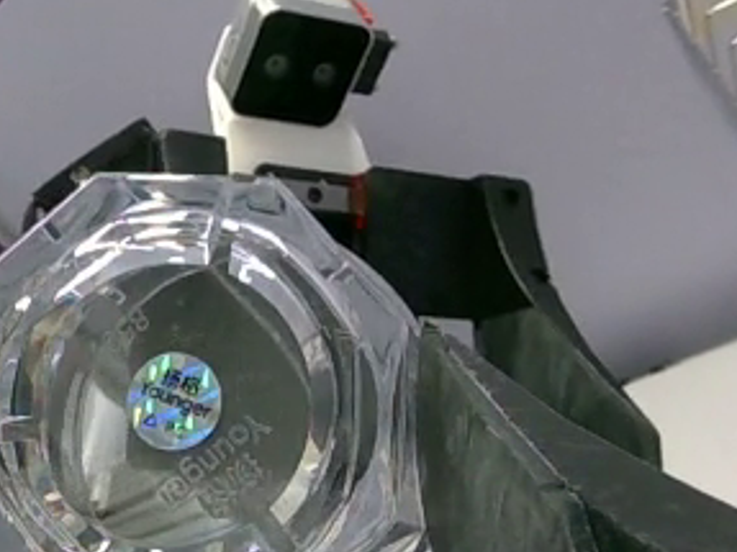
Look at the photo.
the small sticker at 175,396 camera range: 13.9 centimetres
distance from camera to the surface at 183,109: 71.2 centimetres
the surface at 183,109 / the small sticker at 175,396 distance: 59.8 centimetres
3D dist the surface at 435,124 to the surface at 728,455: 30.8 centimetres
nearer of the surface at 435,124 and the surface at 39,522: the surface at 39,522
